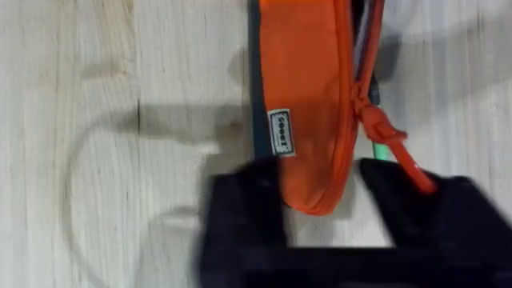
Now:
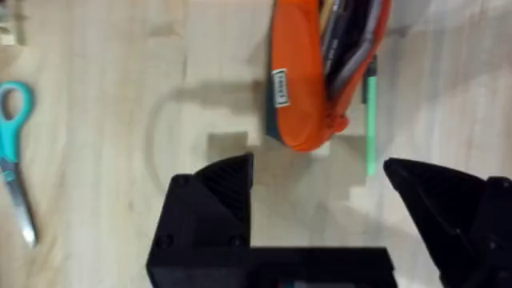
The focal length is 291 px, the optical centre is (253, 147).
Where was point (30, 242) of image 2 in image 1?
out of view
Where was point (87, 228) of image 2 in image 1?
out of view
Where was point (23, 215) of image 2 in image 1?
out of view
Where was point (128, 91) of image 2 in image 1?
[57, 154]
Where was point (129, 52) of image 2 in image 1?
[54, 100]
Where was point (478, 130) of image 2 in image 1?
[498, 155]
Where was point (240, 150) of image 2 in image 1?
hidden
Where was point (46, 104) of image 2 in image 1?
out of view
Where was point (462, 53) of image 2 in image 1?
[466, 70]
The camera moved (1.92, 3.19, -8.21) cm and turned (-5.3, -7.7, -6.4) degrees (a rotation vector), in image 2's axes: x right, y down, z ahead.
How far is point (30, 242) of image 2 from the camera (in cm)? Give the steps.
In image 1: out of view, so can't triangulate
Depth by eye ≈ 35.1 cm
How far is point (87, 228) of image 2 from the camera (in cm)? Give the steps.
In image 1: out of view, so can't triangulate
Depth by eye ≈ 35.3 cm
